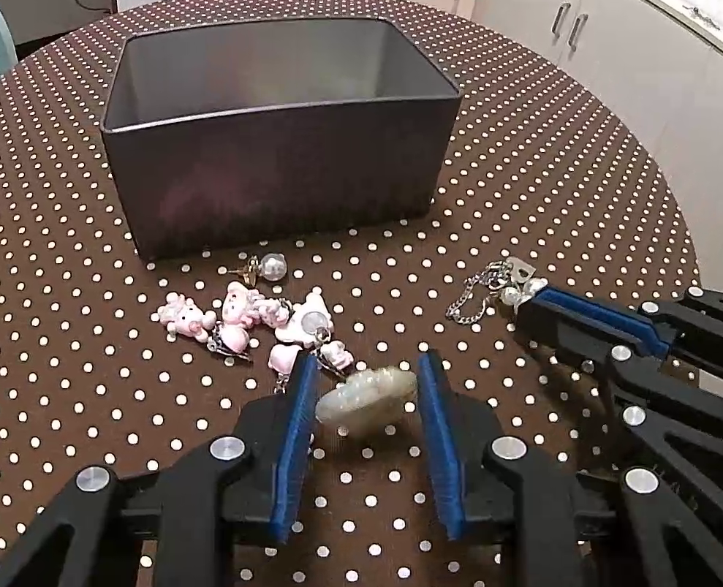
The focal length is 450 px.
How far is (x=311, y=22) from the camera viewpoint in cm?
20.3

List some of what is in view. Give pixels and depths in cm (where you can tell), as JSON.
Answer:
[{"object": "clear bead earring", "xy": [273, 267]}, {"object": "brown dotted cloth", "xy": [550, 161], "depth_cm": 26.6}, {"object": "dark grey open box", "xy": [279, 175], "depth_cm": 16.9}, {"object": "silver chain", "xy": [473, 300]}]

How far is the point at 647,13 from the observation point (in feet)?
2.211

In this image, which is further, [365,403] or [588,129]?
[588,129]

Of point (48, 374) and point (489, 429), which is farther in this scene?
point (48, 374)

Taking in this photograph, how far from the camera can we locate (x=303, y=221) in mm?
194

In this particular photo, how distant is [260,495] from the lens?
0.236 feet

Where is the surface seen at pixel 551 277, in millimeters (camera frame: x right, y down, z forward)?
(92, -7, 205)

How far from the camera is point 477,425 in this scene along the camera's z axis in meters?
0.091

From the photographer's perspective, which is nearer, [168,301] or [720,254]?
[168,301]

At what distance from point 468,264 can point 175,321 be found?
0.424ft

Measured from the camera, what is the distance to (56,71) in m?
0.273

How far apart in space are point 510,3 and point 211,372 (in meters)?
1.330

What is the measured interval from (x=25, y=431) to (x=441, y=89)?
22.0cm

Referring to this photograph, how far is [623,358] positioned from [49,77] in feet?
1.352

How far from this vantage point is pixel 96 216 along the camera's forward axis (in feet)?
0.626

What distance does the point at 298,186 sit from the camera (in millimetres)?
177

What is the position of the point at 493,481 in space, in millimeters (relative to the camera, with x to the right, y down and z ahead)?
(23, 34, 74)
